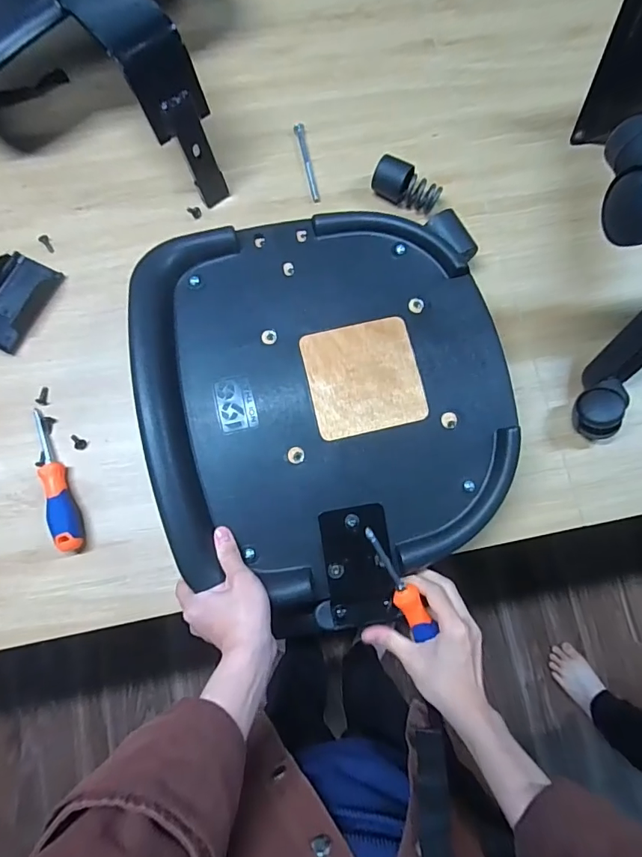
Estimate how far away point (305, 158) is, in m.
0.655
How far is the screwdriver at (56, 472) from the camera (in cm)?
55.9
